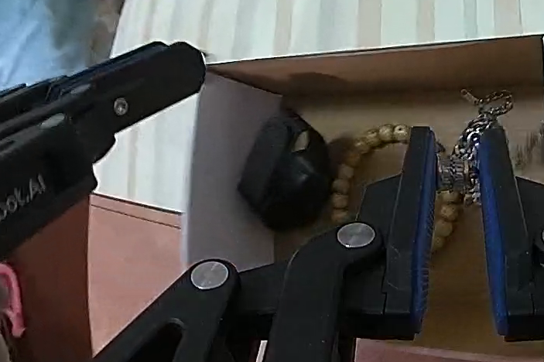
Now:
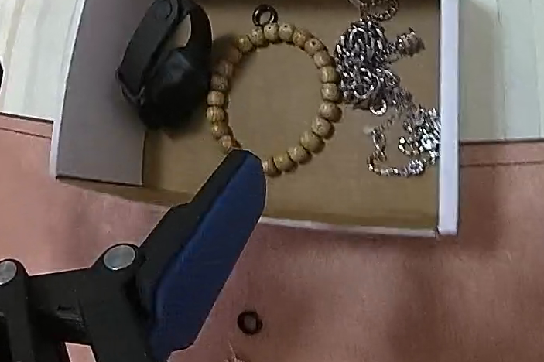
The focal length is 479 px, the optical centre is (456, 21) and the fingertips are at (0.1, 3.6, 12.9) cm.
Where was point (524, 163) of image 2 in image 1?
out of view
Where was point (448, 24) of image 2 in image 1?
out of view
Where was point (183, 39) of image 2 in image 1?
[301, 145]
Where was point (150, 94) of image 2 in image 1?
[273, 197]
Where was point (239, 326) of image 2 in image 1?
out of view
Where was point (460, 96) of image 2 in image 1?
out of view
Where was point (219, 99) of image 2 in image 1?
[342, 200]
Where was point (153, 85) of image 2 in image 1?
[276, 189]
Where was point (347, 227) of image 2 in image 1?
[465, 353]
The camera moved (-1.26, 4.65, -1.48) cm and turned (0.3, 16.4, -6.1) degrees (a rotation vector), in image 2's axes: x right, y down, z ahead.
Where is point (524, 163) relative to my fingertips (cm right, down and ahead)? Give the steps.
In image 1: out of view, so can't triangulate
Estimated depth ≈ 22.0 cm
Right of the camera ≈ 3.2 cm
Down from the camera ≈ 6.8 cm
From the fingertips = (right, down, depth) - fingertips = (3.2, 6.8, 22.0) - (0.1, 3.6, 12.9) = (3.1, 3.2, 9.1) cm
Would the fingertips close on that exact spot? no
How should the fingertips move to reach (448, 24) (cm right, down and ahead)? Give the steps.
In image 1: out of view, so can't triangulate
Estimated depth ≈ 16.9 cm
Right of the camera = (x - centre x) × depth / focal length = (448 - 456) × 16.9 / 479 = -0.3 cm
Down from the camera = (y - centre y) × depth / focal length = (24 - 21) × 16.9 / 479 = 0.1 cm
From the fingertips = (right, down, depth) - fingertips = (-0.3, 0.1, 16.9) - (0.1, 3.6, 12.9) = (-0.4, -3.5, 4.0) cm
Would the fingertips close on that exact spot? no
